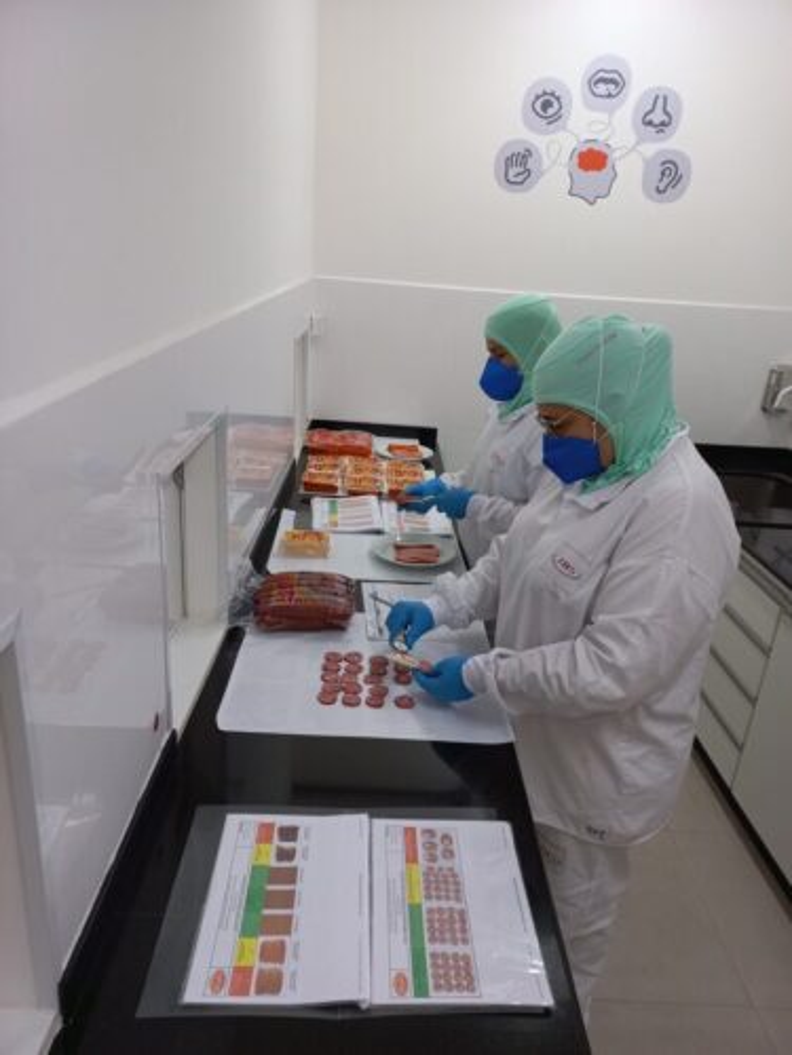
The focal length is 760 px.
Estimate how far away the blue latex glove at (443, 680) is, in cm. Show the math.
Endpoints: (414, 674), (465, 663)
Real size ≈ 9.9 cm
Apparent size = sqrt((465 - 414)^2 + (674 - 663)^2) = 52 px
Distance from the camera = focal length * real size / apparent size = 760 * 9.9 / 52 = 144.7 cm
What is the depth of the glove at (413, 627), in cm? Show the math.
Endpoints: (409, 600), (409, 650)
Real size ≈ 10.4 cm
Apparent size = 650 - 600 = 50 px
Distance from the camera = focal length * real size / apparent size = 760 * 10.4 / 50 = 158.1 cm
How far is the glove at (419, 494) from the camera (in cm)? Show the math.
Endpoints: (402, 492), (444, 492)
Real size ≈ 13.3 cm
Apparent size = 444 - 402 = 42 px
Distance from the camera = focal length * real size / apparent size = 760 * 13.3 / 42 = 240.7 cm
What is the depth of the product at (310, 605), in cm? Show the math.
Endpoints: (253, 601), (355, 601)
Real size ≈ 23.9 cm
Apparent size = 355 - 253 = 102 px
Distance from the camera = focal length * real size / apparent size = 760 * 23.9 / 102 = 178.1 cm
